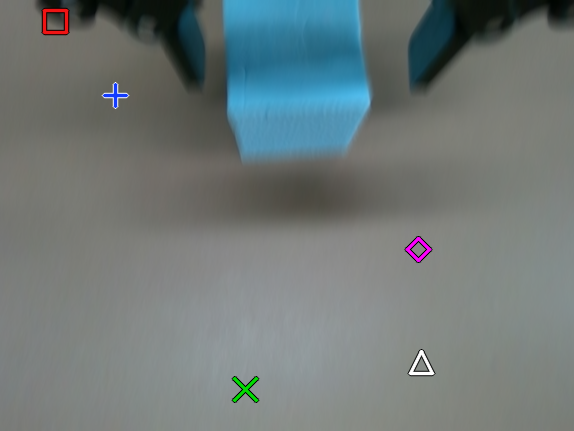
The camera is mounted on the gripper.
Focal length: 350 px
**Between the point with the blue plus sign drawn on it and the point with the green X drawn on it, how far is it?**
Straight line: 17.6cm.

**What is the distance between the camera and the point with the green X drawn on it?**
The point with the green X drawn on it sits about 16.9cm away.

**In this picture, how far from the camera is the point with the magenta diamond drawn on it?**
Looks like 18.3cm.

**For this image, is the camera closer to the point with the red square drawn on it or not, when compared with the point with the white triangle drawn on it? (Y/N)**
N

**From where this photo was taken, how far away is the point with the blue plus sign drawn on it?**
20.0cm.

